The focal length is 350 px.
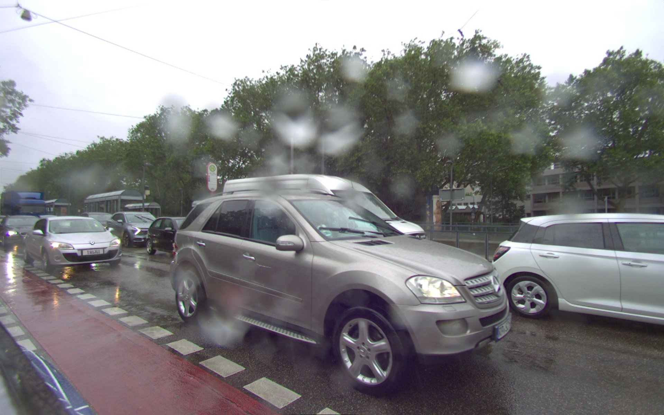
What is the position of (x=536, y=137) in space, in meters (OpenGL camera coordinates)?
(19.65, 6.26, -32.30)

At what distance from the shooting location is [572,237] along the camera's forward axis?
4833 mm

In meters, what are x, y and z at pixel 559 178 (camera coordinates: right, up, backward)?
(38.37, 4.46, -57.01)

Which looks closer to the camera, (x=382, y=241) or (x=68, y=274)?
(x=382, y=241)

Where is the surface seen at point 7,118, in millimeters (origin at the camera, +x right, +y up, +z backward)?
(-30986, 8315, -33454)

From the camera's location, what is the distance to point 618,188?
52.3 metres

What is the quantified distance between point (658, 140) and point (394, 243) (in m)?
49.5

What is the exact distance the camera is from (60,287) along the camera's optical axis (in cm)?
706

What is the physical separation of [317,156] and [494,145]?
19076mm

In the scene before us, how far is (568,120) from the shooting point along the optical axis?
42.5 m

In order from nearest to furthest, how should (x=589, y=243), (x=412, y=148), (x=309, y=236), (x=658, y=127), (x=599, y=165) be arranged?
(x=309, y=236) → (x=589, y=243) → (x=412, y=148) → (x=658, y=127) → (x=599, y=165)

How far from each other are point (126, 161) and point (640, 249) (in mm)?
66713

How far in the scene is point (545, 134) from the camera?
32911 millimetres

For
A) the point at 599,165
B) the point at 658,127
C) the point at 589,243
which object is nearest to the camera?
the point at 589,243

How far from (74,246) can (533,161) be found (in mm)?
36327

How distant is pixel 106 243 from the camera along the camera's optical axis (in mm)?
9559

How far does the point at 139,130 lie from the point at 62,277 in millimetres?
61118

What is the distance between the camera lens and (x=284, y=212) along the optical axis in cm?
370

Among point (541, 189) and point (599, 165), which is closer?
point (599, 165)

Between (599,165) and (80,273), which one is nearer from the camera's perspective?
(80,273)

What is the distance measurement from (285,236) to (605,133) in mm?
48802

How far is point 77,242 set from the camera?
29.9 feet

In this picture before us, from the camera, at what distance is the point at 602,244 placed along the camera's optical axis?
4577 mm
